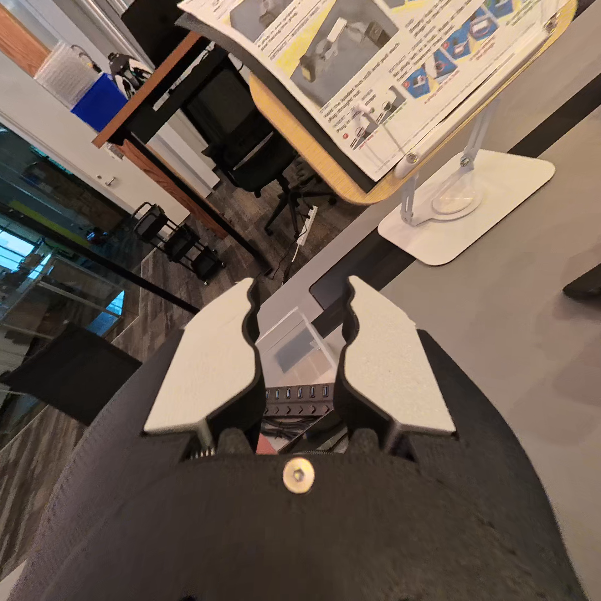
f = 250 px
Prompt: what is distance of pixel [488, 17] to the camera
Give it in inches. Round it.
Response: 11 inches

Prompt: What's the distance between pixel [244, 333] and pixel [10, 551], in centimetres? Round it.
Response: 364 centimetres

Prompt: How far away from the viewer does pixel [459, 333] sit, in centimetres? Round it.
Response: 33 centimetres

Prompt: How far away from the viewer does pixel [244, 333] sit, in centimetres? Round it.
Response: 9 centimetres

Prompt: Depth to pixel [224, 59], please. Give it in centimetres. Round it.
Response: 159 centimetres

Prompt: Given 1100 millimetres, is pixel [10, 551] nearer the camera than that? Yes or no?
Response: no

